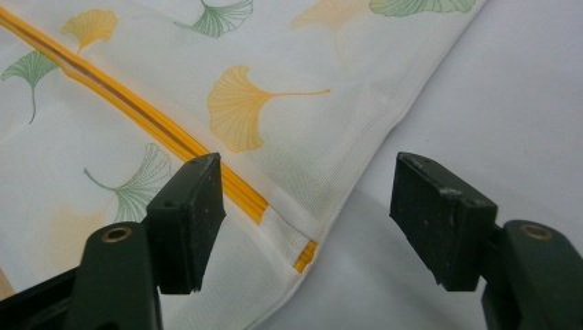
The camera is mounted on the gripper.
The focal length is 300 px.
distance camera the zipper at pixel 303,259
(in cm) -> About 12.7 cm
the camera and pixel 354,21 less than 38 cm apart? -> Yes
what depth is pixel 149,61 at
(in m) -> About 0.198 m
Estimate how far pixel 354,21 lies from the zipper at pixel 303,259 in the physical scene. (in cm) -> About 13.4 cm
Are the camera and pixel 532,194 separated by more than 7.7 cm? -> Yes
